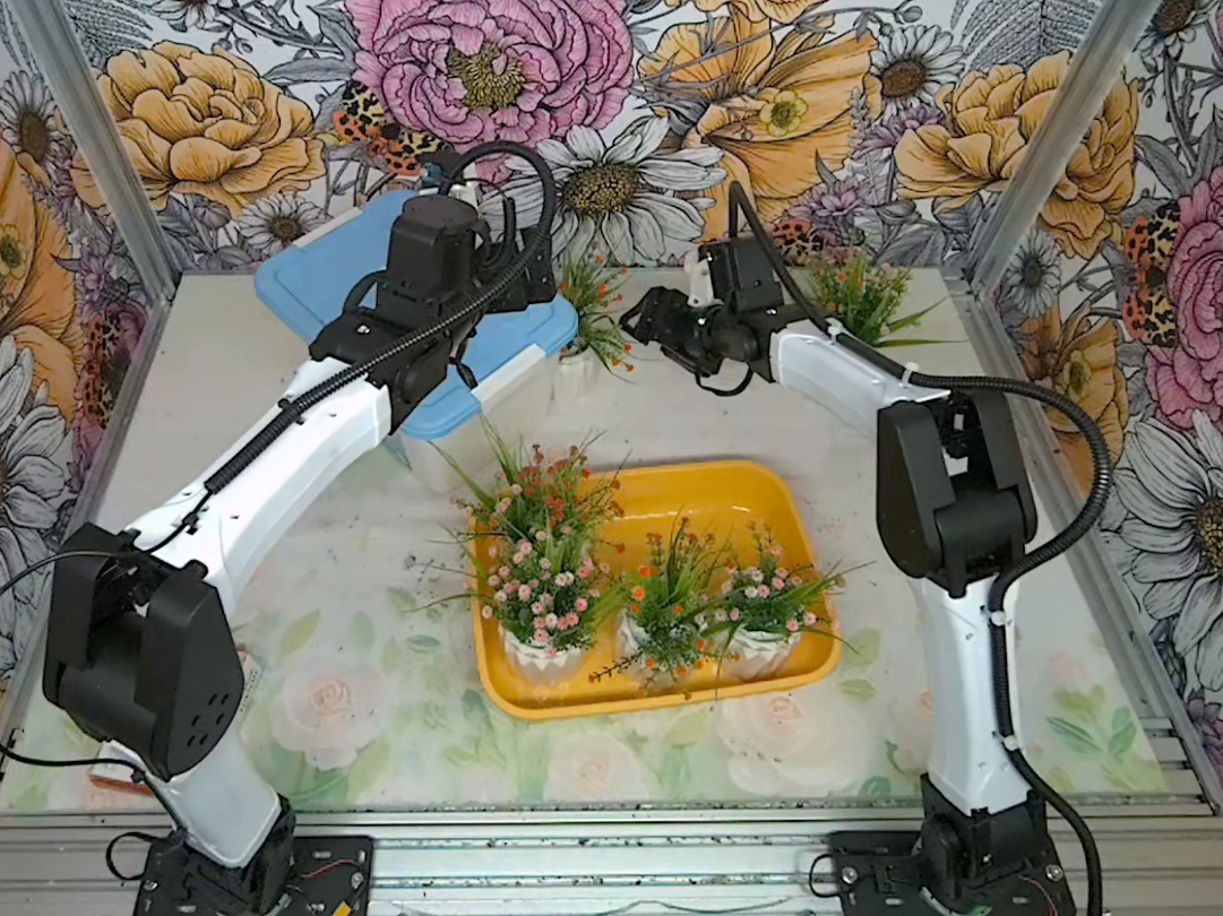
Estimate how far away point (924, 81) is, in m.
1.053
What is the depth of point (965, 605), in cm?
61.8
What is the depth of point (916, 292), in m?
1.004
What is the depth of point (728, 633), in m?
0.803
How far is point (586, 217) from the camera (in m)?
1.219
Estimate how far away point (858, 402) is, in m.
0.681
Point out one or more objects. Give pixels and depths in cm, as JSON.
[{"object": "red flower potted plant", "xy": [571, 486], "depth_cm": 87.8}, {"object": "large pink potted gypsophila", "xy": [542, 585], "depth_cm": 78.3}, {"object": "green grass potted plant", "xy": [880, 303], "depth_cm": 99.4}, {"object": "pink flower potted plant", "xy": [767, 608], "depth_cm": 77.0}, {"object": "orange flower potted plant", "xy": [673, 615], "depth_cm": 75.9}, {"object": "yellow plastic tray", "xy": [733, 506], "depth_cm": 97.5}]
